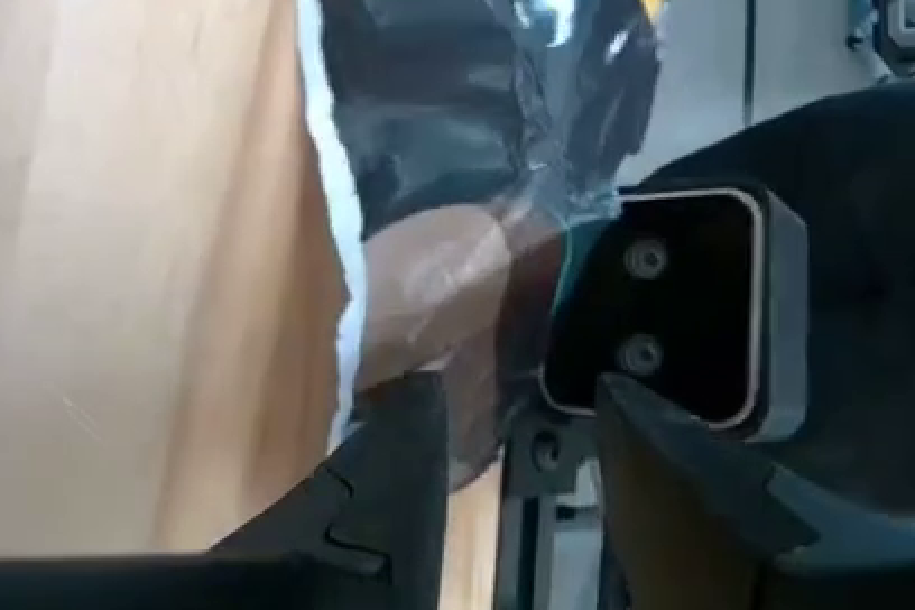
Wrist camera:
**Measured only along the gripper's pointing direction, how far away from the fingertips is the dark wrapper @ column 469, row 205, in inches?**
Approximately 1.0 in.

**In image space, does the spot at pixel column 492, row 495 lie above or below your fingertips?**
Below.

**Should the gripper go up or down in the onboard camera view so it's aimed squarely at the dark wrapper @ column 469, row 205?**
Up.

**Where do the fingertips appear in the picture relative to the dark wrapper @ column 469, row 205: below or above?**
Below.

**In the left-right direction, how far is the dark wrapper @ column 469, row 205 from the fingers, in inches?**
Left 0.4 in.

